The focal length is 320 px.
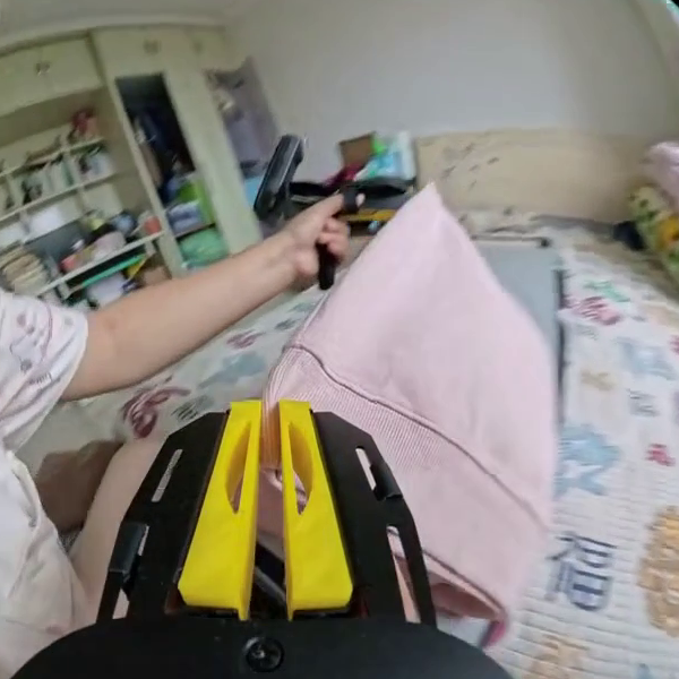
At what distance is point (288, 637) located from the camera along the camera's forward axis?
3.7cm

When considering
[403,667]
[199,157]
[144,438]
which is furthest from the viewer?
[199,157]

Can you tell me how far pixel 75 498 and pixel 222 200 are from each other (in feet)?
9.78

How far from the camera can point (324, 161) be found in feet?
9.72

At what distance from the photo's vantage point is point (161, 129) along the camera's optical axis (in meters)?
2.37

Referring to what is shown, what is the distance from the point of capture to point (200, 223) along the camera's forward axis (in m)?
2.81

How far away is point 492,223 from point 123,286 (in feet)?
10.08

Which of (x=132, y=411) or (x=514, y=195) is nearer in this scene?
(x=132, y=411)

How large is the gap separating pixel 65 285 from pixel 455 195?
3.17 m

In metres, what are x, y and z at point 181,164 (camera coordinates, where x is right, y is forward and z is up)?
(-1.400, 2.663, 1.780)

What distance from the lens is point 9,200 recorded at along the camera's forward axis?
170.0 centimetres

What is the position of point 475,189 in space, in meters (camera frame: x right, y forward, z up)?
(1.098, 2.349, 1.188)

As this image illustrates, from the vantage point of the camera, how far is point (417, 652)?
3.7 centimetres

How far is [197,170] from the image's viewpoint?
2671 mm

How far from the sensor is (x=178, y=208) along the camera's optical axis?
2.62m

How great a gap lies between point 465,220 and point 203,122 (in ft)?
8.19

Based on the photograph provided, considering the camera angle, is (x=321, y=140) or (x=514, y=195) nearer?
(x=514, y=195)

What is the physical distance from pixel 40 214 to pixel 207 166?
163.1 centimetres

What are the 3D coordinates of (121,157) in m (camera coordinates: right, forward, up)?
(-1.821, 2.263, 1.791)

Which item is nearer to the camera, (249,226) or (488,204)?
(488,204)

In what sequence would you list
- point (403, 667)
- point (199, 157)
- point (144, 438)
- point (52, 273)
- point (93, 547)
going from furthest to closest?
point (199, 157), point (52, 273), point (144, 438), point (93, 547), point (403, 667)

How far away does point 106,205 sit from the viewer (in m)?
2.48

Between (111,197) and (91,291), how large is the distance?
104.3 centimetres
